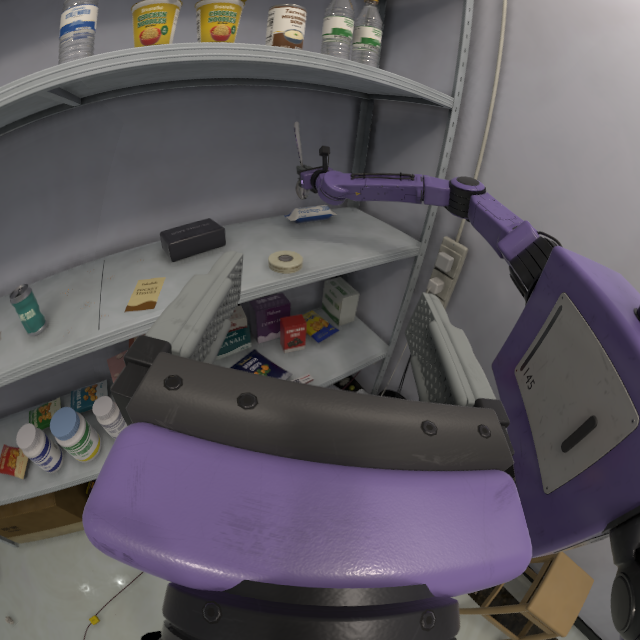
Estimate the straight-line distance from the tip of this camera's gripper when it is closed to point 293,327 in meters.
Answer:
0.952

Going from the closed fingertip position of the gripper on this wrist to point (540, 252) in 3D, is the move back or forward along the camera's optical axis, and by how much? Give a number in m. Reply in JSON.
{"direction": "forward", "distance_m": 0.215}

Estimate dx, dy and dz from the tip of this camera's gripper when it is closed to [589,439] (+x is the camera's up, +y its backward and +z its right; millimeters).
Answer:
(-130, -26, 258)

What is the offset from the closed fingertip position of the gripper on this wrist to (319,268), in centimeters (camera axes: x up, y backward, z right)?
(11.6, -57.1, -0.7)

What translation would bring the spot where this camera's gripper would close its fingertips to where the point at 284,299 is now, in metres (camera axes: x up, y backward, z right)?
(0.069, -1.014, -0.149)

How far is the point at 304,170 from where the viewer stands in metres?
0.758

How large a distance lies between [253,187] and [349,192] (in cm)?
39.9

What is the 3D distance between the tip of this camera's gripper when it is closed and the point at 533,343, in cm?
34.0

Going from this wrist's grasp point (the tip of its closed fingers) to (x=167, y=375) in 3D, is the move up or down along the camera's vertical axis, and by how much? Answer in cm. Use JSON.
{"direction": "down", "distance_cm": 2.6}

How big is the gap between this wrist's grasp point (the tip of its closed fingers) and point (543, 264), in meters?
0.417

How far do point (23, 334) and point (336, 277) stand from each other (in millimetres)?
1278

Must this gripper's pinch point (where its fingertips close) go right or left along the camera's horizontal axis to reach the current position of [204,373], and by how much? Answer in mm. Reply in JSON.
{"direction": "left", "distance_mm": 32}

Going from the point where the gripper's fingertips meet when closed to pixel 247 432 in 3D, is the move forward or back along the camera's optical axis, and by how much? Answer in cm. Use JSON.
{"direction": "back", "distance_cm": 9.9}

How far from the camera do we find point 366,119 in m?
0.925

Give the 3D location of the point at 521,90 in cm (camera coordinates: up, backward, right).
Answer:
(60.4, -46.0, 53.0)

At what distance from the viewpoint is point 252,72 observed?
0.529 meters

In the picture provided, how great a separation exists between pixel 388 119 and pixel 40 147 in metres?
1.137

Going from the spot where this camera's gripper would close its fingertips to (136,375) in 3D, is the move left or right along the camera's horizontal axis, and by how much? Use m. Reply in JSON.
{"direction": "left", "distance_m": 0.056}

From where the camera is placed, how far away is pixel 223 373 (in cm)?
6.5

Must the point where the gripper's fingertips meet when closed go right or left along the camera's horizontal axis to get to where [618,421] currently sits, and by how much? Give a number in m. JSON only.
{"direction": "right", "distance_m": 0.259}
